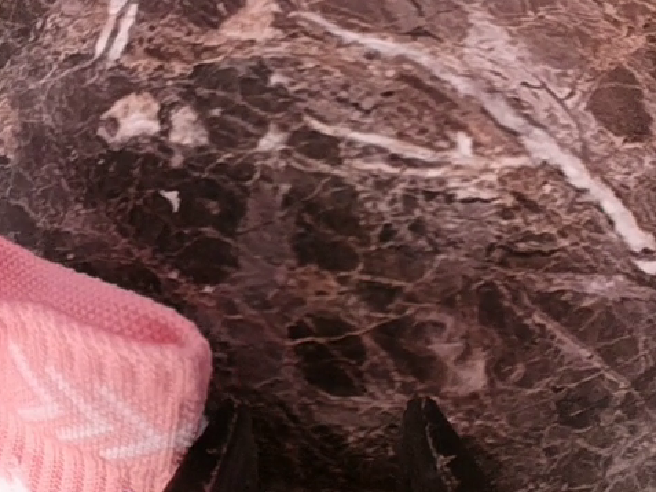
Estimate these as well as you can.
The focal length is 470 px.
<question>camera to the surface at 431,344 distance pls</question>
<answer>9.3 cm.</answer>
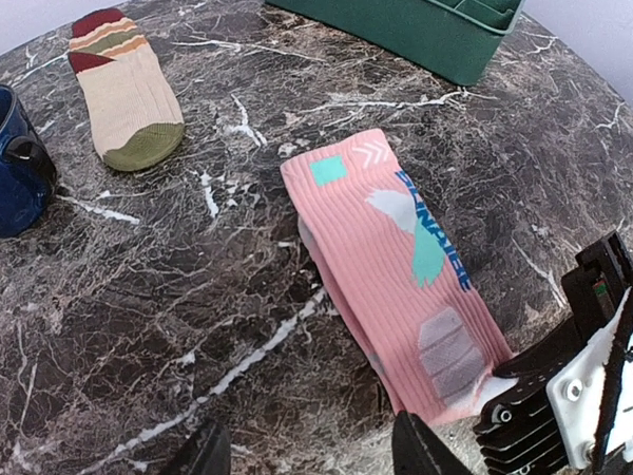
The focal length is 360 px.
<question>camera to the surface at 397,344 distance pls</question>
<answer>20.0 cm.</answer>
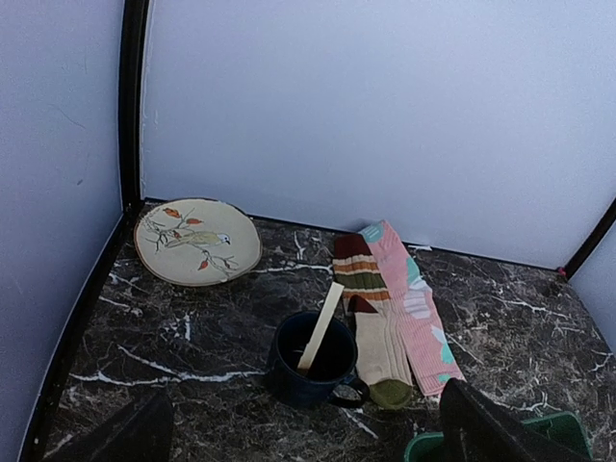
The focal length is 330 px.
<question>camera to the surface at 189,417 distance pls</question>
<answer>30.6 cm.</answer>
